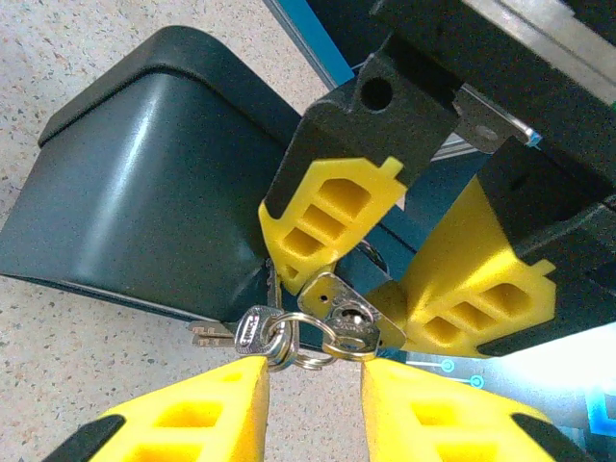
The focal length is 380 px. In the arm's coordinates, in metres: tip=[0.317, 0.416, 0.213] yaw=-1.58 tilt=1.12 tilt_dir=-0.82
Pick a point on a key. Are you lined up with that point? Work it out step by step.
Key: at (252, 335)
Going straight down, the gripper lands at: (11, 343)
Error right in the image ≈ -0.003 m
Error up in the image ≈ 0.009 m
Image right, in the arm's axes = (cos(yaw), sin(yaw)) = (cos(-1.58), sin(-1.58)) = (-0.009, -1.000)
Image up, in the arm's axes = (-sin(yaw), cos(yaw)) = (1.000, -0.009)
Move = error right * image right + error up * image up = -0.003 * (-0.009, -1.000) + 0.009 * (1.000, -0.009) = (0.009, 0.003) m
Target = tip + move = (0.317, 0.416) + (0.009, 0.003) = (0.326, 0.419) m
Length of the move = sqrt(0.009^2 + 0.003^2) = 0.009 m
Lined up (within 0.02 m)? 0.009 < 0.02, so yes
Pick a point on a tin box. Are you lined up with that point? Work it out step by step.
Tin box: at (144, 192)
Going straight down, the gripper lands at: (11, 343)
Error right in the image ≈ -0.028 m (measured in the arm's xy plane; from this camera angle, the point appears right of the landing spot)
Error up in the image ≈ 0.046 m
Image right, in the arm's axes = (cos(yaw), sin(yaw)) = (cos(-1.58), sin(-1.58)) = (-0.009, -1.000)
Image up, in the arm's axes = (-sin(yaw), cos(yaw)) = (1.000, -0.009)
Move = error right * image right + error up * image up = -0.028 * (-0.009, -1.000) + 0.046 * (1.000, -0.009) = (0.046, 0.028) m
Target = tip + move = (0.317, 0.416) + (0.046, 0.028) = (0.363, 0.444) m
Length of the move = sqrt(0.046^2 + 0.028^2) = 0.054 m
Lined up (within 0.02 m)? 0.054 >= 0.02, so no
